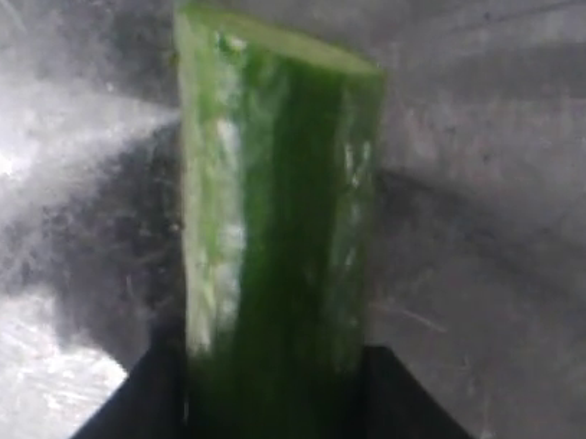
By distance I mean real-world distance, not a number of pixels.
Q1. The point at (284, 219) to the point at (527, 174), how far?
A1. 4.9 centimetres.

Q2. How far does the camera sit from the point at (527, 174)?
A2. 11.8 centimetres.

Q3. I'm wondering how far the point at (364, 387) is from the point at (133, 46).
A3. 6.0 centimetres.

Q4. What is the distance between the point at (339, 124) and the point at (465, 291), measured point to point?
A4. 4.8 centimetres.

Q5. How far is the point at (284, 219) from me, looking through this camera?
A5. 9.0 centimetres.

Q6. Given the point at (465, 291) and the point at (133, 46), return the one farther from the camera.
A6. The point at (465, 291).

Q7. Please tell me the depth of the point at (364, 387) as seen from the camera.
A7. 10.7 centimetres.

